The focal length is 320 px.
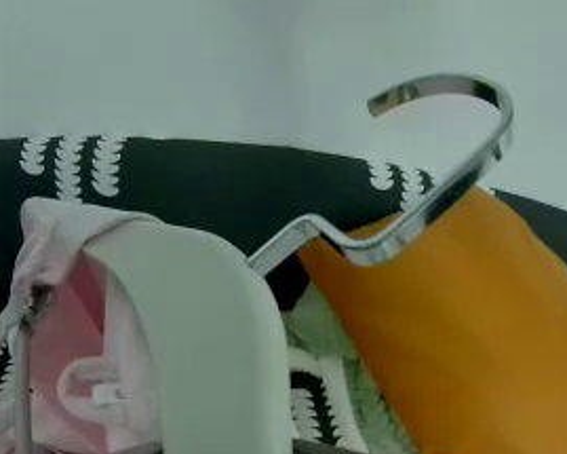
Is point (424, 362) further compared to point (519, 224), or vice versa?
point (519, 224)

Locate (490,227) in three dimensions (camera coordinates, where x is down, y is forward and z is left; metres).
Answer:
(-0.007, 0.463, -0.321)

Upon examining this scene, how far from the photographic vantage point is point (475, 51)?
1.645ft

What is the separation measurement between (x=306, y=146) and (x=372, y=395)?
411 mm

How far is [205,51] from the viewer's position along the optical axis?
1.474ft

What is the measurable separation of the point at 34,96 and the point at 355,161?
0.555 metres

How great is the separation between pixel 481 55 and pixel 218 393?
66.4 cm

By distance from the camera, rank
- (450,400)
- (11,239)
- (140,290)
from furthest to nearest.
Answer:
(11,239) > (450,400) > (140,290)

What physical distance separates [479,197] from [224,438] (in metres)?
0.587

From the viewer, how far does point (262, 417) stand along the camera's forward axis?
0.266 feet

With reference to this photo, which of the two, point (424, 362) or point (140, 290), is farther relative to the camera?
point (424, 362)

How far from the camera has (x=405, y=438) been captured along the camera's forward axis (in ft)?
1.153

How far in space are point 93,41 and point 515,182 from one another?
33.57 inches

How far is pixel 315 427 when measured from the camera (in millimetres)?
415

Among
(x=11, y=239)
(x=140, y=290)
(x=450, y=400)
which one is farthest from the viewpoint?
(x=11, y=239)

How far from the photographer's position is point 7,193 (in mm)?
409

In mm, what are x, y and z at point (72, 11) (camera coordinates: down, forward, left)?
(-334, 376, 299)

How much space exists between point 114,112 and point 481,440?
2.134 feet

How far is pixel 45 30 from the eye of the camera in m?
0.377

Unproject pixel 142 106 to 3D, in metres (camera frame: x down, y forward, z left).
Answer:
(-0.199, 0.472, 0.221)

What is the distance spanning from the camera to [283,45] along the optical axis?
464 mm

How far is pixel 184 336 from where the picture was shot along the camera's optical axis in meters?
0.094

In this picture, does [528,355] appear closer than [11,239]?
Yes
